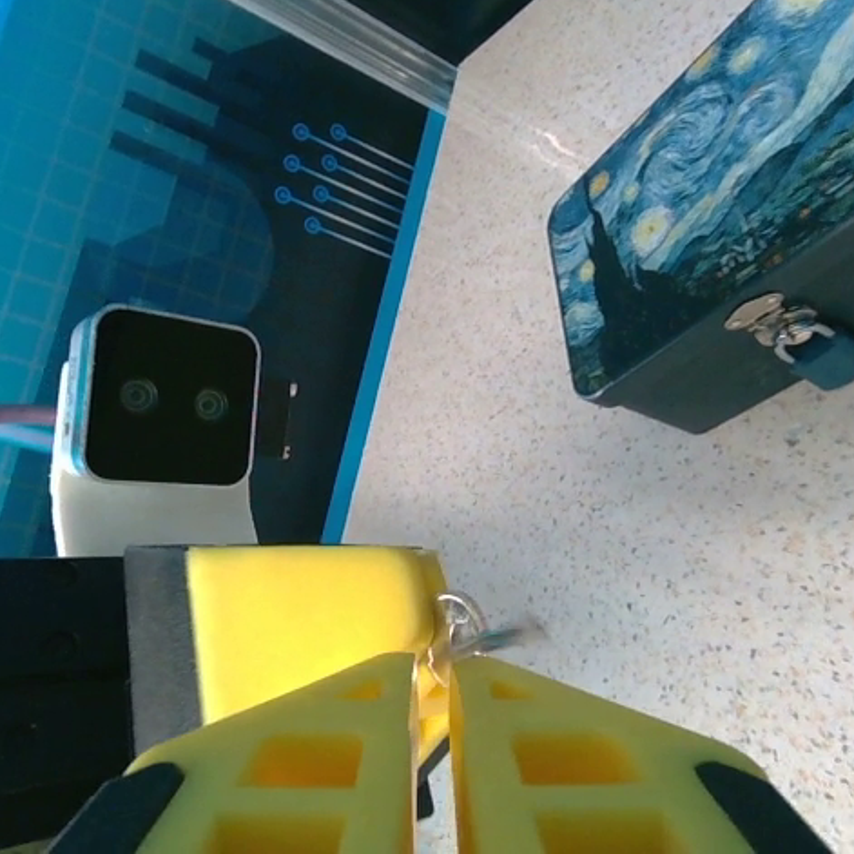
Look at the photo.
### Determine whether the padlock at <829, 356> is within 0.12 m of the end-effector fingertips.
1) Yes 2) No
2

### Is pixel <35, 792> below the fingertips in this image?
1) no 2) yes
2

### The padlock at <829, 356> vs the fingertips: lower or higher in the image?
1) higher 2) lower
1

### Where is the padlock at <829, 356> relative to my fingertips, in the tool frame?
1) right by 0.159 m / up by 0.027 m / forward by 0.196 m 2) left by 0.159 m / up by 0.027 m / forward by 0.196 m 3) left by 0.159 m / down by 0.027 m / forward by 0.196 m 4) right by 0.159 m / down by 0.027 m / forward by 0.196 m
4

